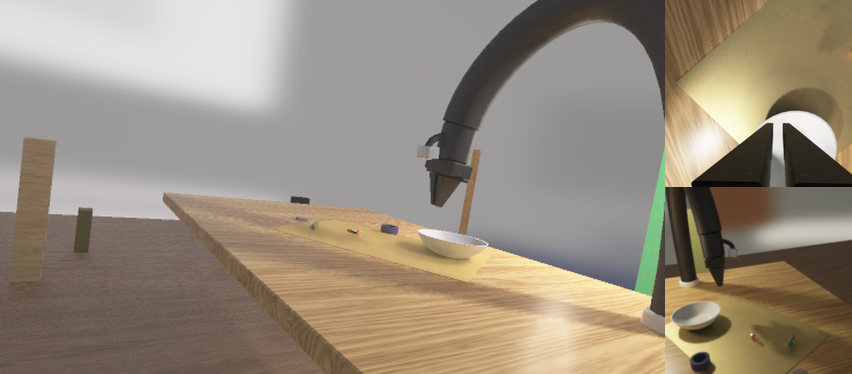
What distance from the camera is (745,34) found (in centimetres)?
18.6

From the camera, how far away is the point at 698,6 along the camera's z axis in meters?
0.186

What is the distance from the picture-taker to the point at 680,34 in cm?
19.5

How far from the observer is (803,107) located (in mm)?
199

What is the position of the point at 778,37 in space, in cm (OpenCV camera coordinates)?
(3.5, -9.4, 18.2)

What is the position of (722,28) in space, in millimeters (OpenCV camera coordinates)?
(-54, -103, 188)

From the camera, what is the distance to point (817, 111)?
19.8 cm

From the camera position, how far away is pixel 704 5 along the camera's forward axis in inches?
7.28

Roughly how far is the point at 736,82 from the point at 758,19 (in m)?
0.108

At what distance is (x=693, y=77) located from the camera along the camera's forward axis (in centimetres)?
20.4

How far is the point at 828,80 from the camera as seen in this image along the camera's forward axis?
0.187m

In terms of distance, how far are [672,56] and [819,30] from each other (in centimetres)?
24.5

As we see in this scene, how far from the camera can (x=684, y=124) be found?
0.729ft

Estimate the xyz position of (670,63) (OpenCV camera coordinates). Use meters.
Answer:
(-0.137, -0.048, 0.204)

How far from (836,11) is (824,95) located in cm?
14.5

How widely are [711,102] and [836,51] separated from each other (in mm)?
239

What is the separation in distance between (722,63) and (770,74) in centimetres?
8.2
